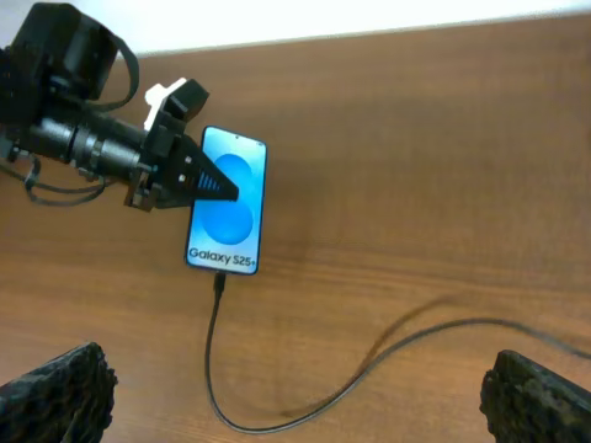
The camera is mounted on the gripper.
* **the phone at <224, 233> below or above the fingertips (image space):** above
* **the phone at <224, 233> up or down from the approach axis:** down
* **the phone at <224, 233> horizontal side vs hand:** left
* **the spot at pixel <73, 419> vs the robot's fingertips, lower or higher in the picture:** lower
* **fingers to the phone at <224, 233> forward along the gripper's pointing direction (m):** 0.29
